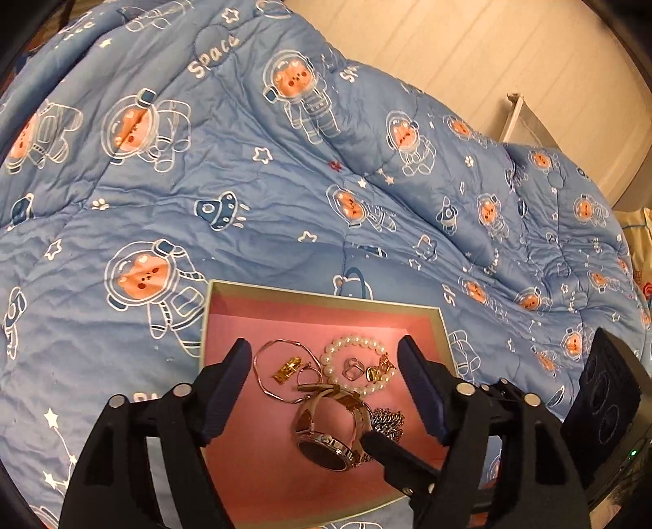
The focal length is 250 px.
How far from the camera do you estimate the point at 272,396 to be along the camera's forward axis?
0.524 ft

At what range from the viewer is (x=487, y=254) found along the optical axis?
0.414 meters

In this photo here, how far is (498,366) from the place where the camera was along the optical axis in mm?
265

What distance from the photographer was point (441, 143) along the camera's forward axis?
357 millimetres

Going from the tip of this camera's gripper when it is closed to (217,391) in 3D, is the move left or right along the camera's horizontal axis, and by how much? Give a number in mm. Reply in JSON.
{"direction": "left", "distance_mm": 38}

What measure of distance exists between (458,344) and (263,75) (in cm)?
40.0

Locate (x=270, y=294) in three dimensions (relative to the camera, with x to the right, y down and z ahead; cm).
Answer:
(-3.5, 1.3, 15.9)

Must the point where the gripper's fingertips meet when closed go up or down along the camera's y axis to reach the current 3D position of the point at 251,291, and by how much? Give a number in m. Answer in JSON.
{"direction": "up", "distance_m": 0.024}

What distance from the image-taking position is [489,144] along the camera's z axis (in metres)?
0.482

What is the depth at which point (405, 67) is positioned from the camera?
78.5 centimetres

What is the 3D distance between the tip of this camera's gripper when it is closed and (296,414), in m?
0.075

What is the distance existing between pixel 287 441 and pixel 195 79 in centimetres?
34.3

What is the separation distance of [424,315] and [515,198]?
46.9 centimetres

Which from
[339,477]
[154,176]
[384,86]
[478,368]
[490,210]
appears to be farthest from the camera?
[490,210]

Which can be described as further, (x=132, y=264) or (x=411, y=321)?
(x=411, y=321)

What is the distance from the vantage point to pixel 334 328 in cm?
21.4

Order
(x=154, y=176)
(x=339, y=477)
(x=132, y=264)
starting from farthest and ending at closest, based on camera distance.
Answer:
(x=154, y=176)
(x=132, y=264)
(x=339, y=477)

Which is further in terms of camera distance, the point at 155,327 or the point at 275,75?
the point at 275,75

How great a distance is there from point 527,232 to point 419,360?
670 mm

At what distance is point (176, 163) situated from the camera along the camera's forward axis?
212 millimetres

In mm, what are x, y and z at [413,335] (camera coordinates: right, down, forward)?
(91, 64, 243)

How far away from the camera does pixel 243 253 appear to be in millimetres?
221

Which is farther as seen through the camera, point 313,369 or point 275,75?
point 275,75

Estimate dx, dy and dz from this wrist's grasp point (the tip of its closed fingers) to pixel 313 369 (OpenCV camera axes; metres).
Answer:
(-0.008, 0.039, 0.053)

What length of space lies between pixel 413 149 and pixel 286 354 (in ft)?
1.115

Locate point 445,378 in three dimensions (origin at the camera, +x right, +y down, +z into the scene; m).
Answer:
(0.045, 0.039, 0.081)

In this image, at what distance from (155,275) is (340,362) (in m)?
0.169
